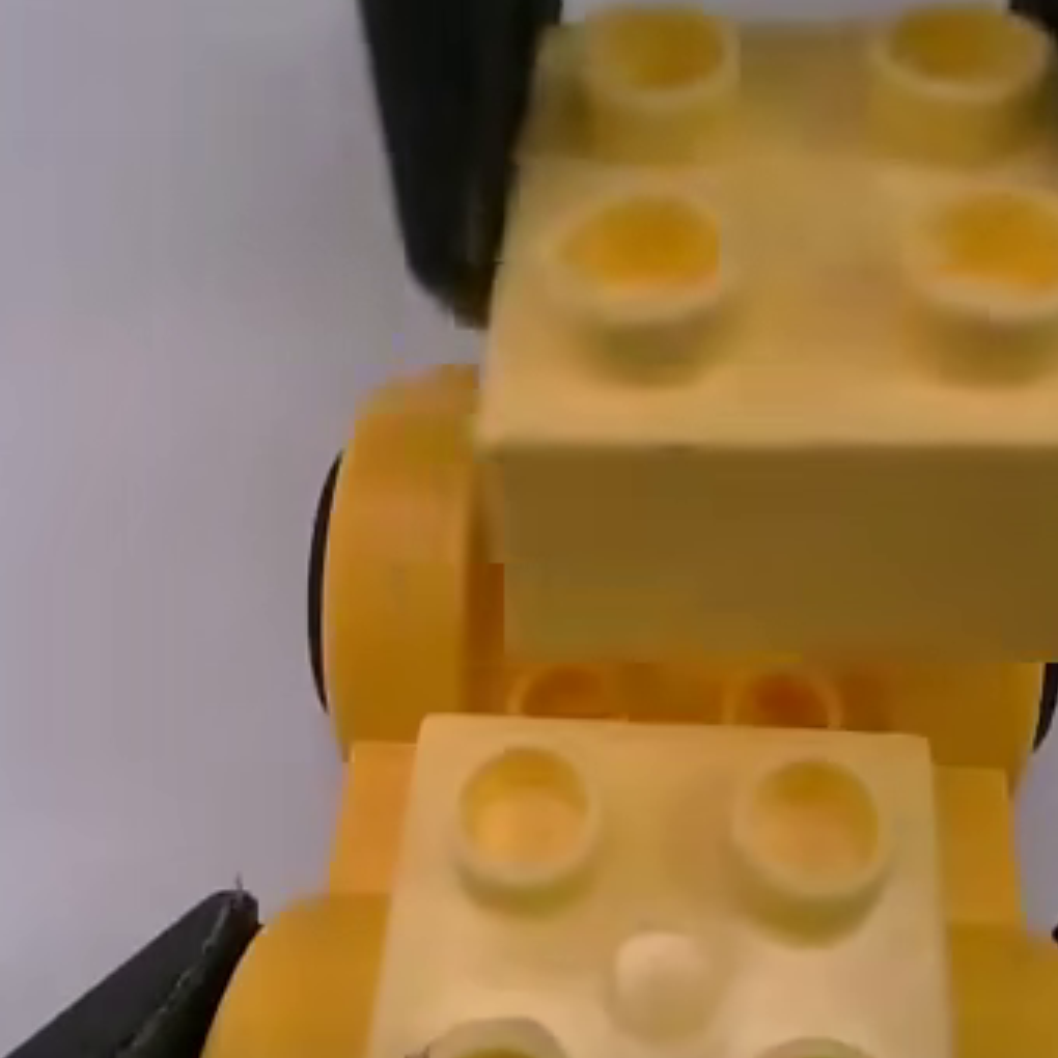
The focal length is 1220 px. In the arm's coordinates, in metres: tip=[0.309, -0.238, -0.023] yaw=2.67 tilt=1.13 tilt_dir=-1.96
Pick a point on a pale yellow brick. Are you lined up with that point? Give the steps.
Pale yellow brick: pixel (667, 841)
Spot straight below the gripper: (636, 966)
Offset right in the picture ≈ 0.007 m
Offset up in the picture ≈ -0.002 m
Picture right, in the arm's axes = (cos(yaw), sin(yaw)) = (cos(2.67), sin(2.67)) = (-0.891, 0.454)
Picture up, in the arm's axes = (-sin(yaw), cos(yaw)) = (-0.454, -0.891)
Move = offset right · picture right + offset up · picture up = 0.007 · (-0.891, 0.454) + (-0.002) · (-0.454, -0.891) = (-0.005, 0.005) m
Target = tip + move = (0.309, -0.238) + (-0.005, 0.005) = (0.304, -0.233) m
Distance to move = √((-0.005)² + 0.005²) = 0.007 m
Lined up (within 0.02 m)? 0.007 < 0.02, so yes
